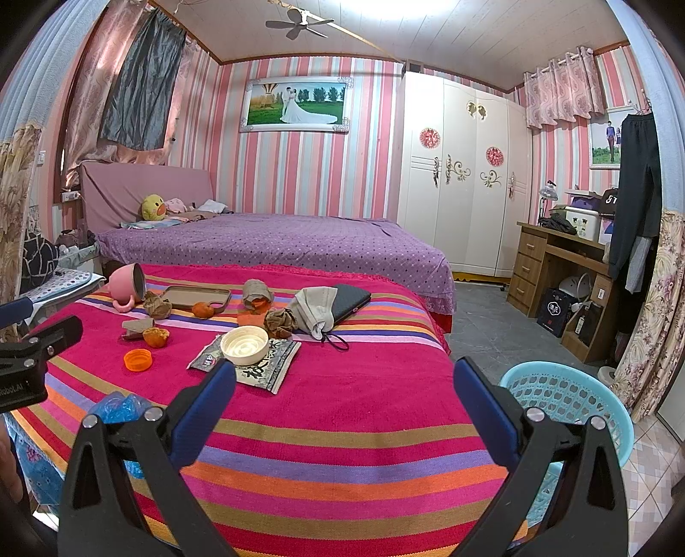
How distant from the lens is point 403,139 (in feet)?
7.26

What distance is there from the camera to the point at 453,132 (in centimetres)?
217.2

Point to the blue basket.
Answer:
[569,399]

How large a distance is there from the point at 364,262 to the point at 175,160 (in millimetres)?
2447

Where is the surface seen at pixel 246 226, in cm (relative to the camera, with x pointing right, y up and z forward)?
(-63.6, 36.1, 163.3)

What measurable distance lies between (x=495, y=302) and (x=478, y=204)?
1.03 m

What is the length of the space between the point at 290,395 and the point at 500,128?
10.195 feet

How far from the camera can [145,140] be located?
1.46 metres

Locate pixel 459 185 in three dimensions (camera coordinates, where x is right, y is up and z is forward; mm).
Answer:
(1150, 950, 2330)

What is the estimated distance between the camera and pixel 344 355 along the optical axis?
0.34m

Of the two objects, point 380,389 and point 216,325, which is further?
point 216,325

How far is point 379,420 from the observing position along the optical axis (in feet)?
0.75

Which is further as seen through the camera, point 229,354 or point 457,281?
point 457,281

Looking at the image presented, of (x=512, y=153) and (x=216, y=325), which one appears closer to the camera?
(x=216, y=325)

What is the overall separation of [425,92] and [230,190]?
8.212ft

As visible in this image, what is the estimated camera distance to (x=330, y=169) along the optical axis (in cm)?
287.7

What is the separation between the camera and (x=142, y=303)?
0.40m

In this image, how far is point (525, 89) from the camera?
1.93m
